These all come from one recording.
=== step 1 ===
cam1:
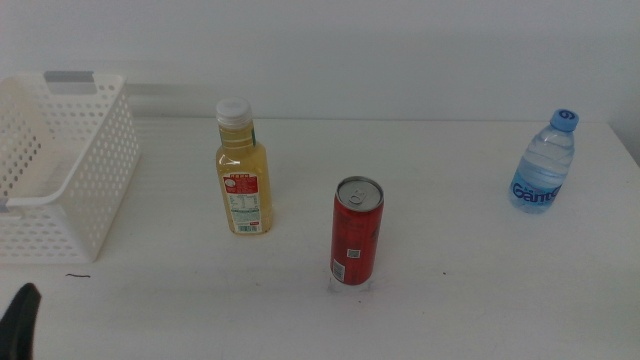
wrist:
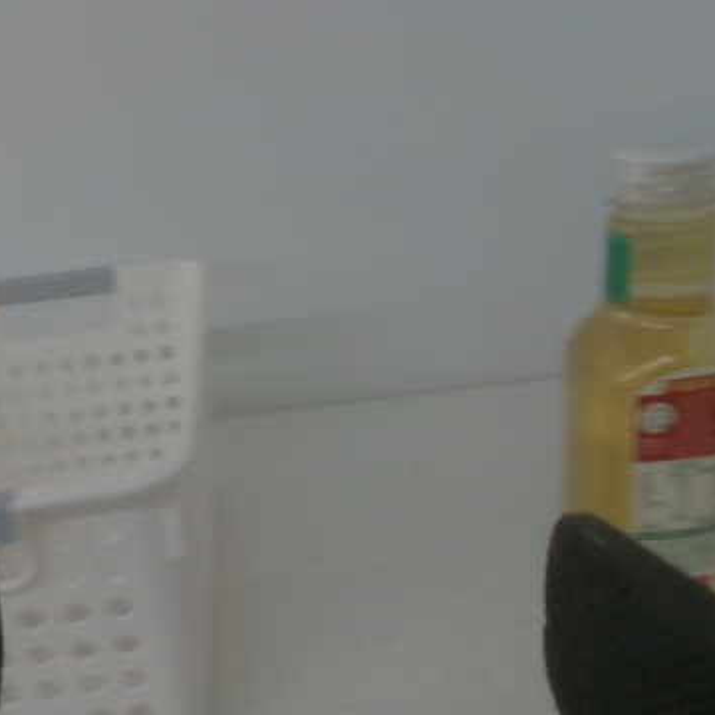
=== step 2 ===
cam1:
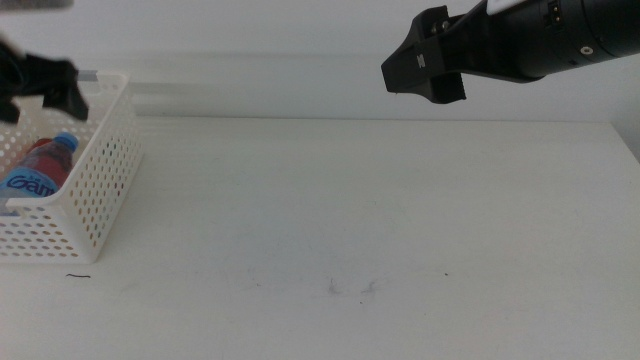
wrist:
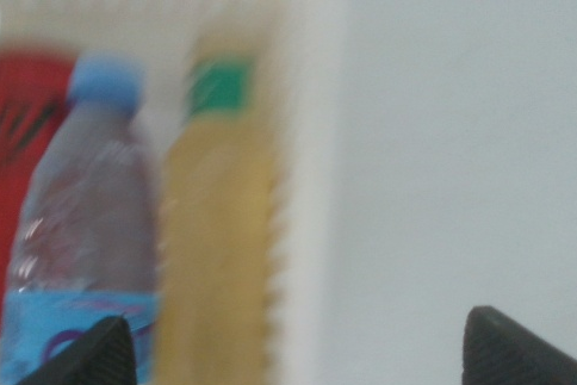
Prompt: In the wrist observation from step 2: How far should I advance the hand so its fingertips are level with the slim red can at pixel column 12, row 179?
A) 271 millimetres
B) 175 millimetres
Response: B

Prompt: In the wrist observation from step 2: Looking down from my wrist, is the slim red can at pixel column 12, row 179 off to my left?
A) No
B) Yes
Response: B

